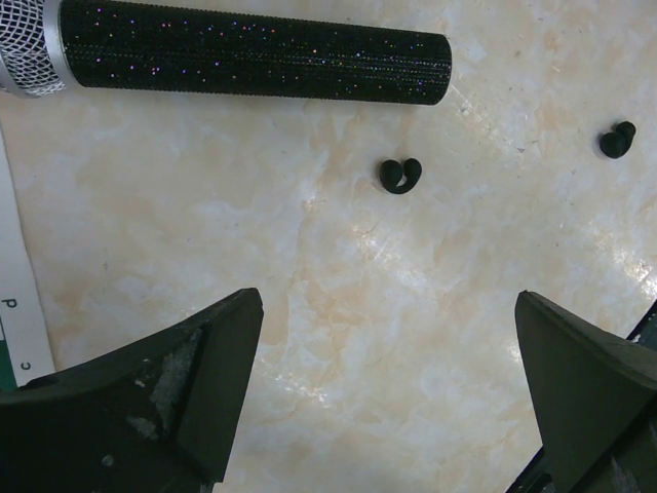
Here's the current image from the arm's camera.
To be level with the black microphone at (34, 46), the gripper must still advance 103 mm.
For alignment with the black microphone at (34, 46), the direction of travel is left.
